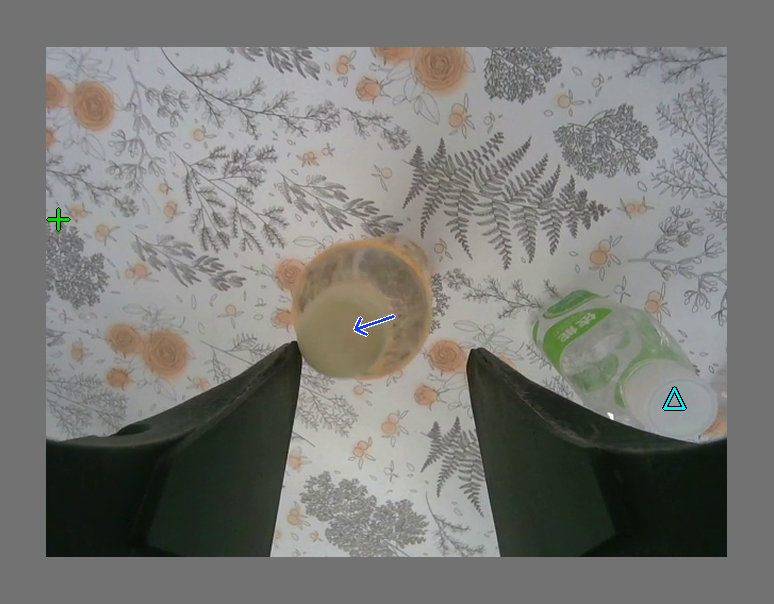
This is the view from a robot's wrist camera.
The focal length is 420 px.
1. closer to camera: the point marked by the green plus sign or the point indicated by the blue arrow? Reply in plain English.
The point indicated by the blue arrow is nearer.
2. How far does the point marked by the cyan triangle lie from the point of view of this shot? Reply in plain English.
I'd estimate 7 inches.
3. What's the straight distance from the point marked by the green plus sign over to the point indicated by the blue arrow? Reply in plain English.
I get 15 inches.
